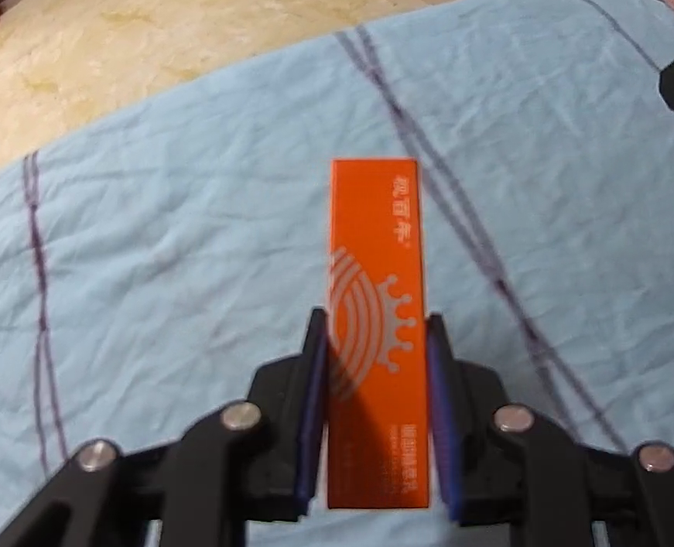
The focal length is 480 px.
Estimate the distance that separates the table seen at 152,271 and the surface at 244,508. Tell me briefly. That's roughly 0.156 metres.
Estimate the distance that separates the surface at 231,132 and the long orange box seen at 378,286. Tell me briefly. That's roughly 0.150 metres.
Estimate the distance that separates the surface at 247,476 and the surface at 603,202. Tell me briefly. That's roughly 0.195 metres.
Estimate the distance that separates the surface at 171,368 and the surface at 180,65. Tell me briefly. That's roughly 1.411 metres.
